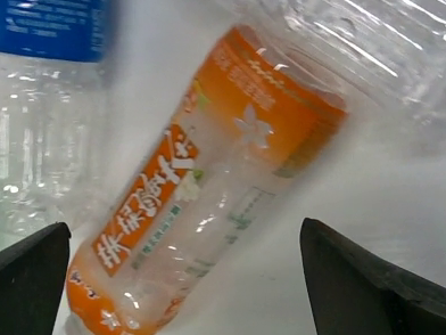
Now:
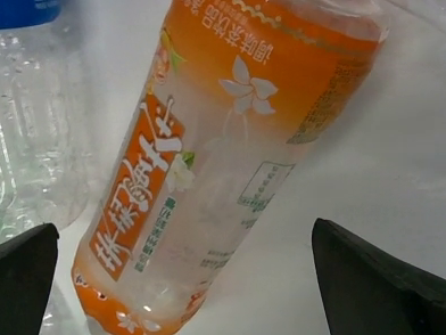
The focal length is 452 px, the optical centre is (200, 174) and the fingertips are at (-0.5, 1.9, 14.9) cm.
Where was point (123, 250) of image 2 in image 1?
[124, 249]
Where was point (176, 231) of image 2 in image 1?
[175, 235]
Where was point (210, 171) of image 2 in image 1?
[212, 188]
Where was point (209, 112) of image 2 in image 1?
[221, 141]
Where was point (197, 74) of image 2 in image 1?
[217, 112]
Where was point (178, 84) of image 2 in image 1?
[200, 118]
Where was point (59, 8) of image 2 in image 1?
[104, 54]
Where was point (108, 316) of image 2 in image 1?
[93, 313]
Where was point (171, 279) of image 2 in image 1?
[159, 280]
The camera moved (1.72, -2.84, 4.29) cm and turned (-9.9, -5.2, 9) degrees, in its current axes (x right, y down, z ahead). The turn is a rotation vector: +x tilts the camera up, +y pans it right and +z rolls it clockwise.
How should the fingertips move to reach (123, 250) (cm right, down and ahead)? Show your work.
Same point in image 1: (124, 249)
Lens distortion: small
Corrected for the turn = (124, 249) rotated by (9.9, 5.2, -9) degrees = (173, 178)
Disparity in y = 178 - 250 = -72 px
Pixels from centre = 178 - 174 = 4 px
Depth = (focal length × move down - pixels from centre × move ahead) / disparity = (452 × (-2.84) - 4 × 4.29) / (-72) = (-1283.68 - 17.16) / (-72) = -1300.84 / (-72) = 18.1 cm
Right of the camera = (x - centre x) × depth / focal length = (123 - 200) × 18.1 / 452 = -3.1 cm
Down from the camera = (y - centre y) × depth / focal length = (250 - 174) × 18.1 / 452 = 3.0 cm
Offset = (right, down, depth) - fingertips = (-3.1, 3.0, 18.1) - (-0.5, 1.9, 14.9) = (-2.6, 1.1, 3.2) cm
Is that point where the fingertips would close? no
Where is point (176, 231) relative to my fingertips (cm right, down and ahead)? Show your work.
Same point in image 1: (175, 235)
Lens distortion: small
Corrected for the turn = (175, 235) rotated by (9.9, 5.2, -9) degrees = (220, 157)
Disparity in y = 157 - 231 = -74 px
Pixels from centre = 157 - 174 = -17 px
Depth = (focal length × move down - pixels from centre × move ahead) / disparity = (452 × (-2.84) - (-17) × 4.29) / (-74) = (-1283.68 - (-72.93)) / (-74) = -1210.75 / (-74) = 16.4 cm
Right of the camera = (x - centre x) × depth / focal length = (176 - 200) × 16.4 / 452 = -0.9 cm
Down from the camera = (y - centre y) × depth / focal length = (231 - 174) × 16.4 / 452 = 2.1 cm
Offset = (right, down, depth) - fingertips = (-0.9, 2.1, 16.4) - (-0.5, 1.9, 14.9) = (-0.4, 0.2, 1.5) cm
Is that point where the fingertips would close? maybe
